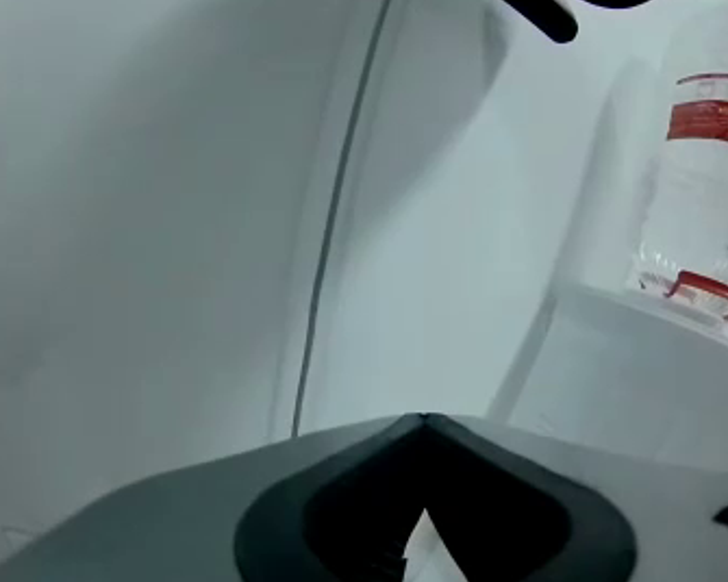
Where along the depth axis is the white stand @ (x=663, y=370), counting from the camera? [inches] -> 10.2 inches
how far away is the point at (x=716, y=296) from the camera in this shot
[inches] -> 9.6 inches
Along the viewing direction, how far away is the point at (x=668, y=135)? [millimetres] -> 296 millimetres
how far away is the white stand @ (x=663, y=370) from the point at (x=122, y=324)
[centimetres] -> 48.5 centimetres
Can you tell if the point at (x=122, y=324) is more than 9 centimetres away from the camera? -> yes
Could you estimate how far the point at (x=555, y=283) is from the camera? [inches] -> 15.2 inches
